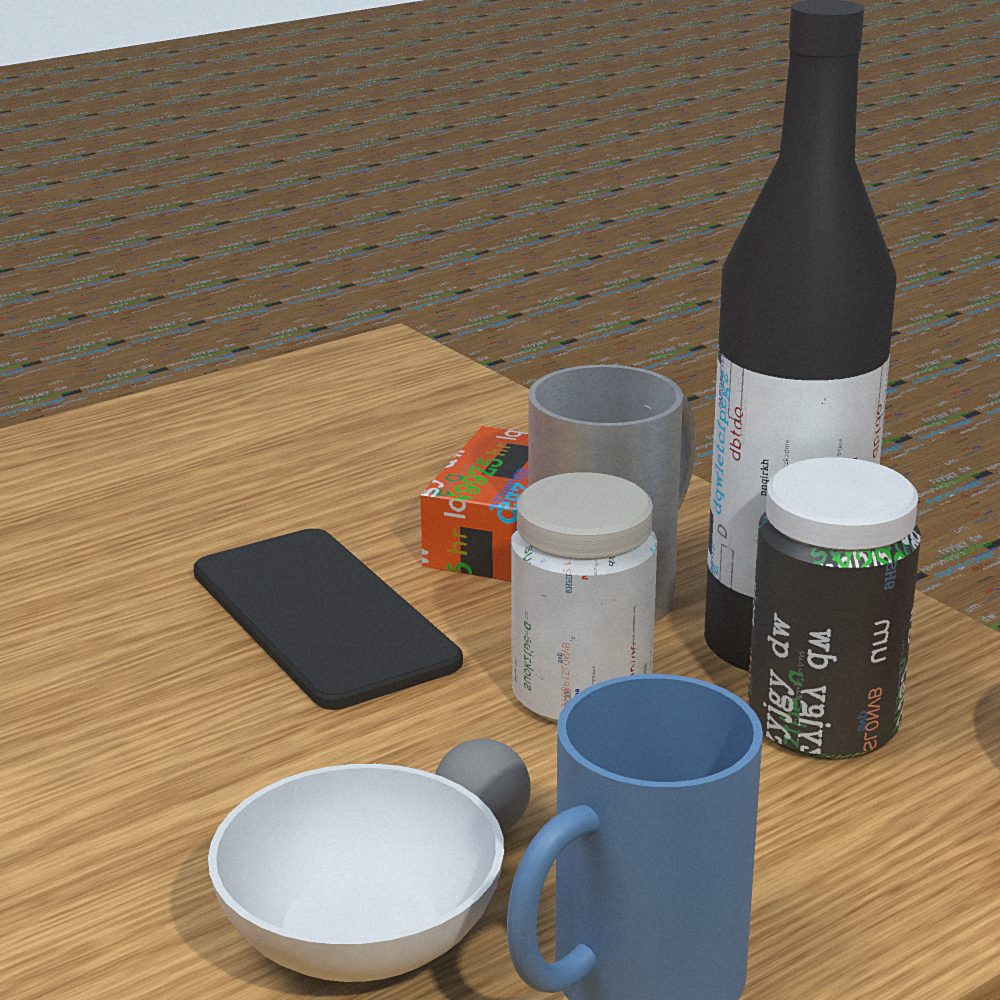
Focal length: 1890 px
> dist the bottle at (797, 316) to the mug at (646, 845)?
roughly 0.268 m
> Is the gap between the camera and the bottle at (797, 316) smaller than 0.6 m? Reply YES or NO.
NO
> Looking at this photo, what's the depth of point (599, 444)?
roughly 0.874 m
